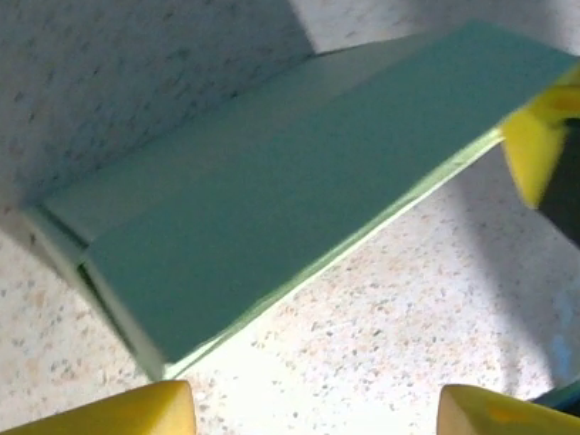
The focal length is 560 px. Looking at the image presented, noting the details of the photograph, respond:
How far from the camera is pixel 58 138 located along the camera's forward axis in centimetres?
21.7

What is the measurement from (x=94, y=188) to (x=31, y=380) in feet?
0.29

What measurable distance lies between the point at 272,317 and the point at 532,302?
0.705 feet

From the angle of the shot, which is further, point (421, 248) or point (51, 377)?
point (421, 248)

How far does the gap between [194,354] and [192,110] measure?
0.15 meters

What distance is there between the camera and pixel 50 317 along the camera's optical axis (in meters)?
0.23

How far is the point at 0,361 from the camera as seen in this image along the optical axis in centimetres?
21.7

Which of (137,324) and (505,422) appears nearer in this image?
(505,422)

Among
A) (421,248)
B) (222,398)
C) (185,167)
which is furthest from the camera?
(421,248)

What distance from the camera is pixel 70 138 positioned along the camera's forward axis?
21.9 cm

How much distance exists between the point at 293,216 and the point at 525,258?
0.985 feet

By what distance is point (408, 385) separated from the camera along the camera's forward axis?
33.7 cm

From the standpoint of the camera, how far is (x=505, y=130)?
18.4 centimetres

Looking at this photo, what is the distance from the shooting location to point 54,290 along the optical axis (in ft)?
0.74

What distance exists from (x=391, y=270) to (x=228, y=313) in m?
0.22

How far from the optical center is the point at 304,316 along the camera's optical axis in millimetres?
289

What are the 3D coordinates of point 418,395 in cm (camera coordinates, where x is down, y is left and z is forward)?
(11.1, -8.0, 34.3)

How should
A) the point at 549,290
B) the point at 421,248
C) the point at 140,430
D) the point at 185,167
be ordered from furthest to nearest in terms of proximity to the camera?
the point at 549,290 > the point at 421,248 > the point at 185,167 > the point at 140,430

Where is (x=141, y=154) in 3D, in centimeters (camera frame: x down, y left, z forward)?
(-2.5, 5.8, 21.8)

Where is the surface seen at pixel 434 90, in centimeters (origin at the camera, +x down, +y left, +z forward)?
(-3.7, -4.2, 16.0)

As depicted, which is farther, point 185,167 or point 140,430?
point 185,167

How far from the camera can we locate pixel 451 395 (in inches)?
3.31

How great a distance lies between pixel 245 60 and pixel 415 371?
211 millimetres
